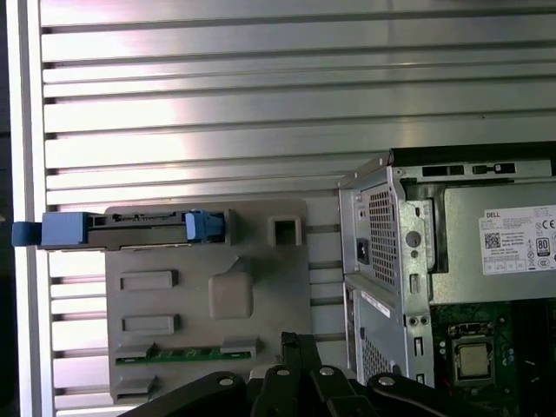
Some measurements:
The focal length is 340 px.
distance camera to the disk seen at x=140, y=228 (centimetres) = 22.2
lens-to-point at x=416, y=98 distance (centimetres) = 38.9
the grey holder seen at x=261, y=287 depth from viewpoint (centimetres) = 37.1
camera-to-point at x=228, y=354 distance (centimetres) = 34.6
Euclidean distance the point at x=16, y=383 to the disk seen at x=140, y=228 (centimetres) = 30.9
